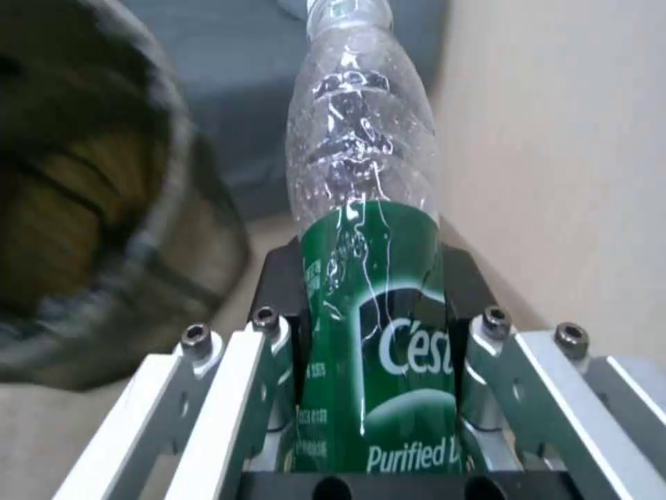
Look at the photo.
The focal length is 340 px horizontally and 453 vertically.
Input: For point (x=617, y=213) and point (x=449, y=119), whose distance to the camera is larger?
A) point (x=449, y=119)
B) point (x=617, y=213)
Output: A
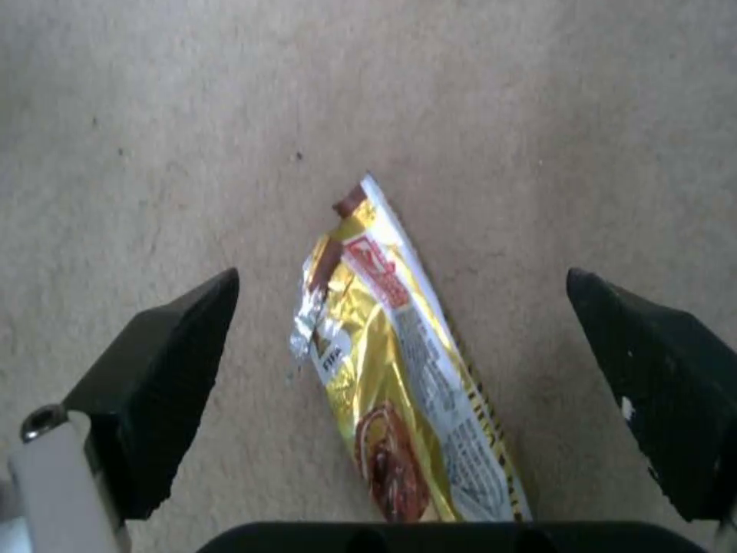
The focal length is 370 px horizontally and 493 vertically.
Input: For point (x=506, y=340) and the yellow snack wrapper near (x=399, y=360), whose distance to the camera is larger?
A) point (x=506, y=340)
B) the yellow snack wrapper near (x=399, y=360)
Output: A
